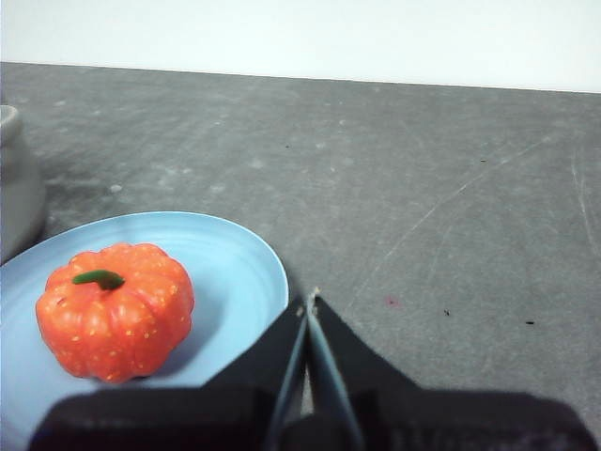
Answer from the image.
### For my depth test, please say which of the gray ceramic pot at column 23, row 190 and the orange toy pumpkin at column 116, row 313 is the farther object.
gray ceramic pot

